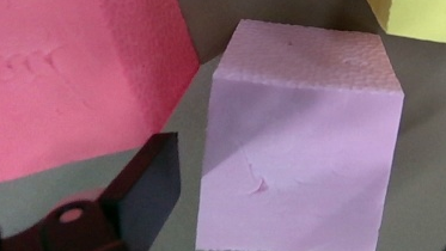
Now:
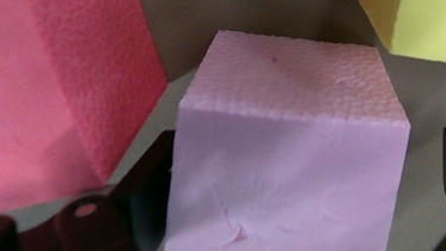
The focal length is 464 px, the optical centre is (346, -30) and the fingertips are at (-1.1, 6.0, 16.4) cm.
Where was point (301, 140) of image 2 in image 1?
[313, 106]
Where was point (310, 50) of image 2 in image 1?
[320, 36]
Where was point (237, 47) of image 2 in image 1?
[257, 33]
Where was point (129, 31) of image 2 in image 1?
[168, 18]
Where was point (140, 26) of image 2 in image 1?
[176, 15]
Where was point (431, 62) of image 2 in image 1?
[421, 41]
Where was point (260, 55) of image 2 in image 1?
[277, 39]
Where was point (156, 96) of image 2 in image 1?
[190, 74]
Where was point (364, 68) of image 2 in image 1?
[367, 51]
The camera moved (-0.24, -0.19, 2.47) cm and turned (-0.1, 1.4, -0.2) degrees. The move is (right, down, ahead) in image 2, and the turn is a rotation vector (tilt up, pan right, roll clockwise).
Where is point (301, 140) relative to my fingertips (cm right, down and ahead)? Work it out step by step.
In image 1: (313, 106)
Lens distortion: small
Corrected for the turn = (313, 106) rotated by (0.1, -1.4, 0.2) degrees = (301, 105)
Shift in y = 105 - 140 = -35 px
Pixels from centre = 105 - (-30) = 135 px
Depth = (focal length * move down - pixels from centre * move ahead) / shift = (464 * (-0.19) - 135 * 2.47) / (-35) = (-88.16 - 333.45) / (-35) = -421.61 / (-35) = 12.0 cm
Right of the camera = (x - centre x) * depth / focal length = (301 - 346) * 12.0 / 464 = -1.2 cm
Down from the camera = (y - centre y) * depth / focal length = (140 - (-30)) * 12.0 / 464 = 4.4 cm
Offset = (right, down, depth) - fingertips = (-1.2, 4.4, 12.0) - (-1.1, 6.0, 16.4) = (-0.1, -1.6, -4.4) cm
If I closed now, would that point be between the fingertips? no
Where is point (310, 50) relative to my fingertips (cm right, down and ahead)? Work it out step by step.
In image 1: (320, 36)
Lens distortion: small
Corrected for the turn = (320, 36) rotated by (0.1, -1.4, 0.2) degrees = (308, 35)
Shift in y = 35 - 50 = -15 px
Pixels from centre = 35 - (-30) = 65 px
Depth = (focal length * move down - pixels from centre * move ahead) / shift = (464 * (-0.19) - 65 * 2.47) / (-15) = (-88.16 - 160.55) / (-15) = -248.71 / (-15) = 16.6 cm
Right of the camera = (x - centre x) * depth / focal length = (310 - 346) * 16.6 / 464 = -1.3 cm
Down from the camera = (y - centre y) * depth / focal length = (50 - (-30)) * 16.6 / 464 = 2.9 cm
Offset = (right, down, depth) - fingertips = (-1.3, 2.9, 16.6) - (-1.1, 6.0, 16.4) = (-0.2, -3.1, 0.2) cm
If I closed now, would that point be between the fingertips? no
